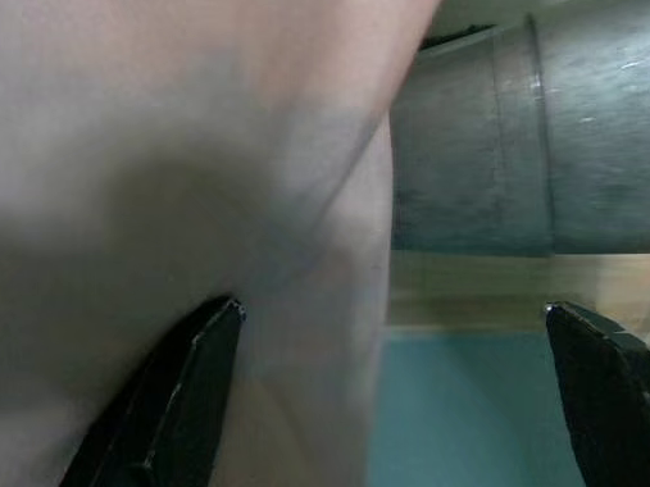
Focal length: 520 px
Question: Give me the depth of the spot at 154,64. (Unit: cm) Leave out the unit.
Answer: 7.3

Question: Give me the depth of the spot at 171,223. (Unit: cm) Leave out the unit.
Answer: 8.6

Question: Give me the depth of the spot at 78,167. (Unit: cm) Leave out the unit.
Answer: 7.3

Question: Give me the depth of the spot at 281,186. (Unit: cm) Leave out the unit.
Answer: 9.6

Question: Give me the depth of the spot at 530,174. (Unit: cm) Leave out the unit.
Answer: 14.9

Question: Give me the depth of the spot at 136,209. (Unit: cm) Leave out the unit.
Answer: 8.1

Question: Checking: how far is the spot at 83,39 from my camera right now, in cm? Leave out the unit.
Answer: 6.8

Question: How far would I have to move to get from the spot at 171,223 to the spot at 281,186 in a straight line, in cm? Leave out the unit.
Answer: 2.1

